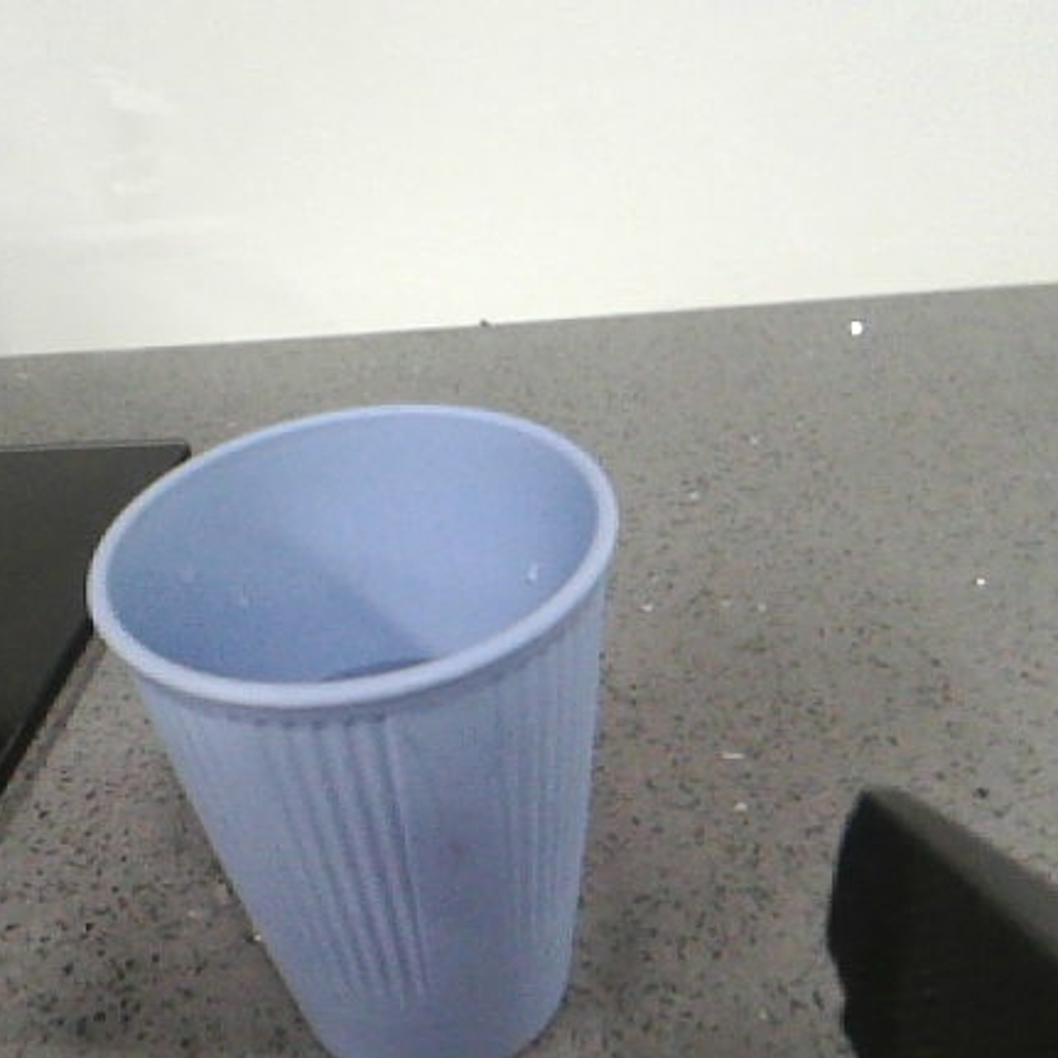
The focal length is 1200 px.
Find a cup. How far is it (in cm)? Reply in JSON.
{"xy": [364, 740], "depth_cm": 16.0}
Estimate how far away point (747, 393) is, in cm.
43.2
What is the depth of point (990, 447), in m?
0.385
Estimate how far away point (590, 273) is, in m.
0.503
